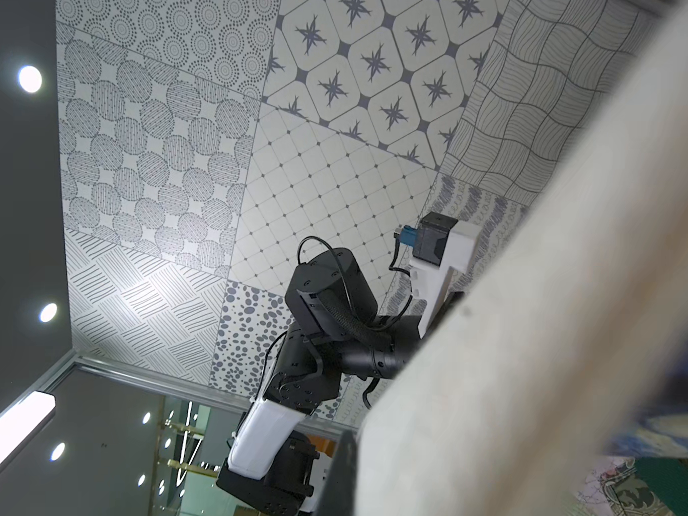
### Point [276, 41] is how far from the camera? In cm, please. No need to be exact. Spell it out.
Fifty-five centimetres

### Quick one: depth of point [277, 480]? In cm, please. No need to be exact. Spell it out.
Forty-eight centimetres

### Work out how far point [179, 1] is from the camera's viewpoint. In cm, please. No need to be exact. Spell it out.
Fifty-four centimetres

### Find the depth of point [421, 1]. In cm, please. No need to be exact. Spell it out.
Fifty-one centimetres

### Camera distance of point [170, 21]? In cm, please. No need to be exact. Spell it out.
Fifty-five centimetres

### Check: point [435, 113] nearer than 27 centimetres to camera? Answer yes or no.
No

